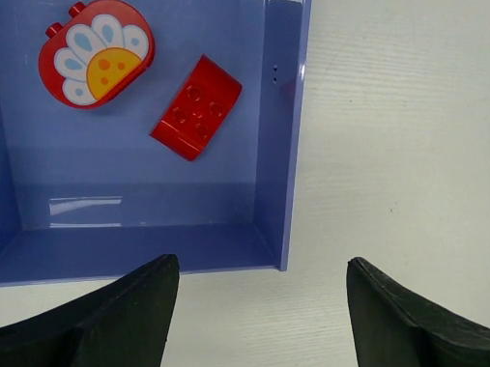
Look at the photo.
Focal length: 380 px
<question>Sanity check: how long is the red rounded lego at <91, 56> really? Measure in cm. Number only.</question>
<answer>6.2</answer>
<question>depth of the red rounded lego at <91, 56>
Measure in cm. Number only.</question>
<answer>19.3</answer>
